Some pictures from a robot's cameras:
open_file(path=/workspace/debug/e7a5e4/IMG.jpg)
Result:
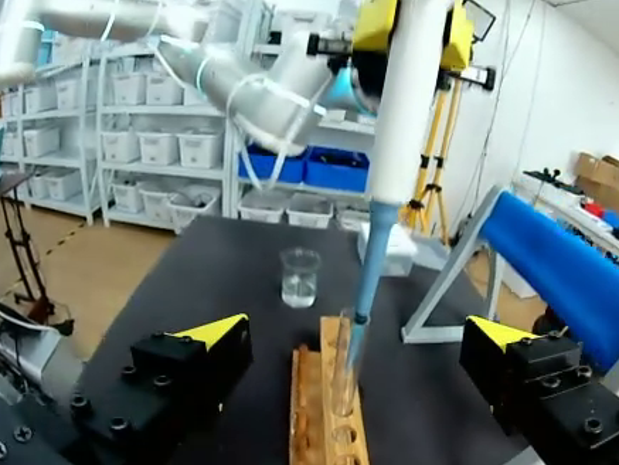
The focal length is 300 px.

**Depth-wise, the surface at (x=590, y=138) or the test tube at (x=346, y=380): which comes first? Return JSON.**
{"answer": "test tube at (x=346, y=380)"}

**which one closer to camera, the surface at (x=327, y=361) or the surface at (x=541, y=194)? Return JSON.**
{"answer": "surface at (x=327, y=361)"}

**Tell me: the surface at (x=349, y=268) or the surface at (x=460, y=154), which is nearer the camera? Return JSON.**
{"answer": "surface at (x=349, y=268)"}

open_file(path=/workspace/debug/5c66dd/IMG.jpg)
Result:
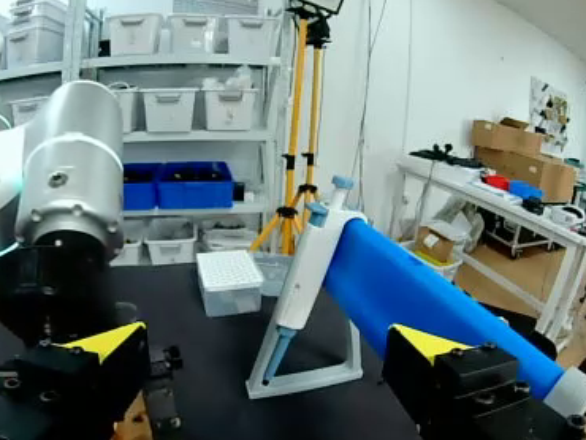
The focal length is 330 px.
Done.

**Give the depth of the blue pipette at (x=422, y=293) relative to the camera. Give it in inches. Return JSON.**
{"answer_in": 7.6}

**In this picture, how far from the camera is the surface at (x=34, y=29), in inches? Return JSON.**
{"answer_in": 46.3}

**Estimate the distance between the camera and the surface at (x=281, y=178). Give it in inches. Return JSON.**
{"answer_in": 75.0}

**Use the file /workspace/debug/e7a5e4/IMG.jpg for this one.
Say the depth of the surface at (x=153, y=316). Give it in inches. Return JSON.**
{"answer_in": 17.1}

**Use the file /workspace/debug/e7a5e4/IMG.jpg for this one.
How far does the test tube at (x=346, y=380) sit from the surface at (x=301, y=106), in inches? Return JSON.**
{"answer_in": 12.4}

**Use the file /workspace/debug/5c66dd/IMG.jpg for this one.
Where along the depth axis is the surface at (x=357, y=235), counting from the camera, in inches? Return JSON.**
{"answer_in": 10.7}

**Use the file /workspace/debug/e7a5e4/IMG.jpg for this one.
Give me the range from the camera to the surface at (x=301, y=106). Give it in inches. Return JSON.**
{"answer_in": 14.1}

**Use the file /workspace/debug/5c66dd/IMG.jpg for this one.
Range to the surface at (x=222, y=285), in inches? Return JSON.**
{"answer_in": 21.4}

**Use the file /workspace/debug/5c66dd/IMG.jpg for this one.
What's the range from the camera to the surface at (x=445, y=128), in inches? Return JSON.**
{"answer_in": 112.5}

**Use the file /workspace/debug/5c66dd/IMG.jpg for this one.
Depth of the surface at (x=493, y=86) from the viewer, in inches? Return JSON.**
{"answer_in": 113.9}

